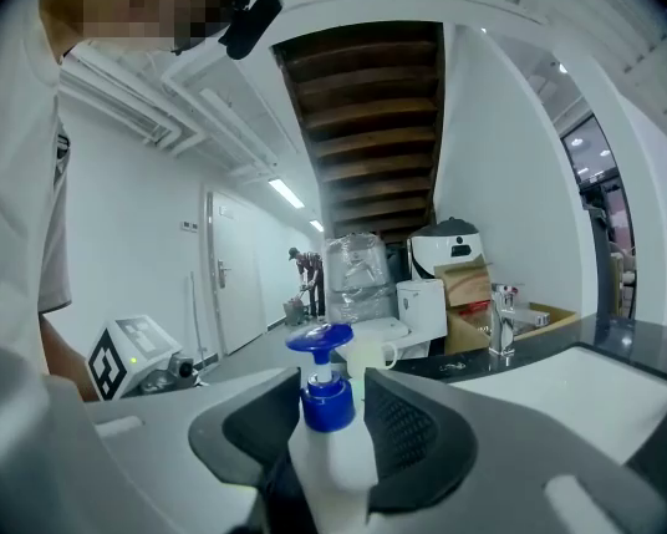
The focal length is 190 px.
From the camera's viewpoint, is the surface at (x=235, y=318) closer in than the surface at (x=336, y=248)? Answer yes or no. No
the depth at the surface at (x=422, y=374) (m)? ~0.35 m
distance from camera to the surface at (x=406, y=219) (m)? ~2.31 m
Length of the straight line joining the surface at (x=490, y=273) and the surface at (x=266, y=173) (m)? ~2.78 m
